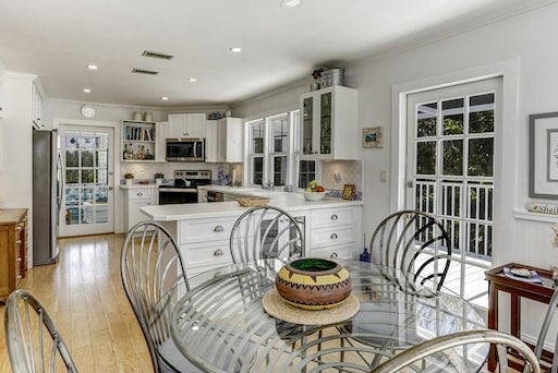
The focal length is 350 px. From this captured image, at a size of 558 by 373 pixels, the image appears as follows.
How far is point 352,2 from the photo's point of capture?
2320 mm

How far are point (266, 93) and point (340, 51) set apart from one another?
79.7 inches

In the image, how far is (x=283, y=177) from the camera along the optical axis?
5.09 m

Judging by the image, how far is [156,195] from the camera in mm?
6374

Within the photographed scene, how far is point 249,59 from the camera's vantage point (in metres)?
3.61

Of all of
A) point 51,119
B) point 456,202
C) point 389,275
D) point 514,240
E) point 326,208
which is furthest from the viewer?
point 51,119

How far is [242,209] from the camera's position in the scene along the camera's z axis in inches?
120

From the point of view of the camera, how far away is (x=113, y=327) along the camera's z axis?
284cm

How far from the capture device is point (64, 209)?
5990mm

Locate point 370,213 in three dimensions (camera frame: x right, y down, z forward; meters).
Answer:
(0.94, 0.27, 3.63)

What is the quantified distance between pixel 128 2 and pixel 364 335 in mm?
2452

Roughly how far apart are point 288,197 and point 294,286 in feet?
9.16

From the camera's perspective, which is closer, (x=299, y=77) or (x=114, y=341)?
(x=114, y=341)

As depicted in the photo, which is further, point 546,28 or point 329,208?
point 329,208

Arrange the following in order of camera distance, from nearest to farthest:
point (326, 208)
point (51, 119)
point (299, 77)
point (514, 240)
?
point (514, 240) → point (326, 208) → point (299, 77) → point (51, 119)

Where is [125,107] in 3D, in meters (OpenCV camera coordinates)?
(-2.83, -1.47, 6.39)

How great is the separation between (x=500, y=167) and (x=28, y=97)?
502 cm

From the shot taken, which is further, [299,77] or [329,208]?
[299,77]

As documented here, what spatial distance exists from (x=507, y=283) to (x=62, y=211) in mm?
6298

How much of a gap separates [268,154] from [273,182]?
45 centimetres

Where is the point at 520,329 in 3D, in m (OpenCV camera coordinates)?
(1.63, 0.96, 2.43)

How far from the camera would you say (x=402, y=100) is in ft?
10.7

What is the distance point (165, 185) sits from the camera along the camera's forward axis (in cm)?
644
